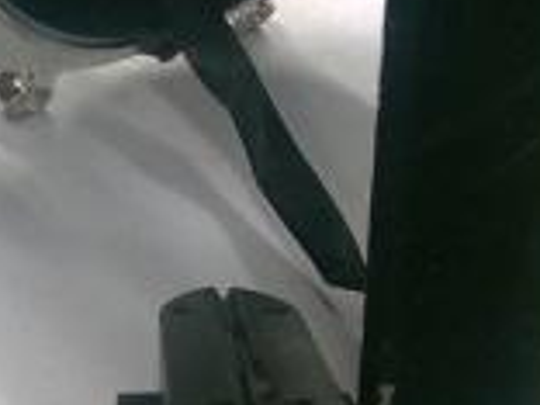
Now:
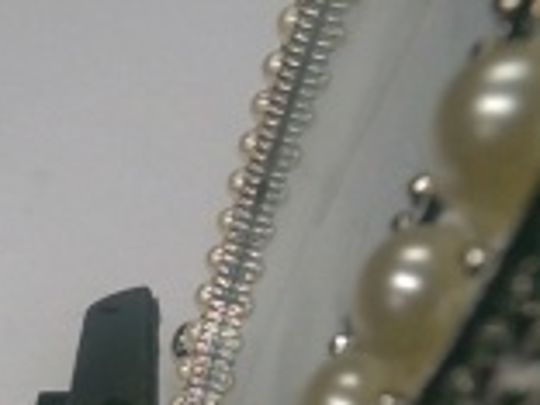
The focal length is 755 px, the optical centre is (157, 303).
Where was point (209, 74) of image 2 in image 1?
out of view
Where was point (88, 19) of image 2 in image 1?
out of view
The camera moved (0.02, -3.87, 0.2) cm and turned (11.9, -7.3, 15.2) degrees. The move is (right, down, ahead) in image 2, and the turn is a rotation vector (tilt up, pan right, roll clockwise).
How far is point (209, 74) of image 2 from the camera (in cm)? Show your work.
In image 1: out of view, so can't triangulate
Estimated depth ≈ 27.2 cm
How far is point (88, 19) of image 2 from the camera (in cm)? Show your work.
In image 1: out of view, so can't triangulate
Estimated depth ≈ 32.6 cm
